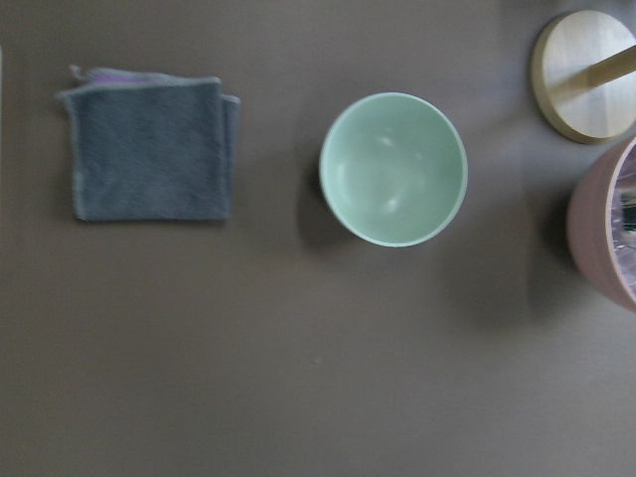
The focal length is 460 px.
Q: Give me the range from the camera to the spot at pixel (x=506, y=460).
A: 0.460 m.
Q: What distance is the spot at pixel (x=8, y=375) from the camera at?
A: 0.382 m.
Q: What's the camera's distance to the spot at pixel (x=591, y=236)?
A: 0.414 m.
Q: Please report the distance between the lens and the spot at pixel (x=68, y=448).
A: 0.387 m.
Q: Determine whether the spot at pixel (x=107, y=145) is located at a distance greater than 0.3 m from the camera.
A: Yes.
Q: How far is the spot at pixel (x=557, y=126) from where the picture was taken?
A: 0.491 m.
